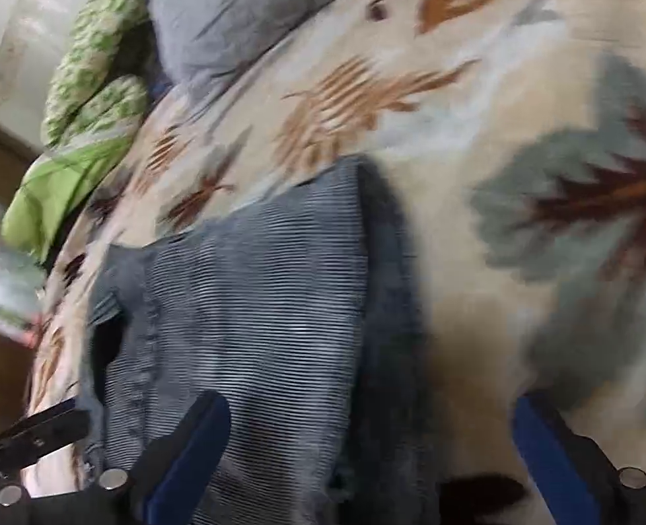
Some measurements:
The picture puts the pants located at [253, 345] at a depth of 14.3 cm.
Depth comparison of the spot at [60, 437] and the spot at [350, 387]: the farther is the spot at [60, 437].
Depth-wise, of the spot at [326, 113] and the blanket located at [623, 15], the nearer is the blanket located at [623, 15].
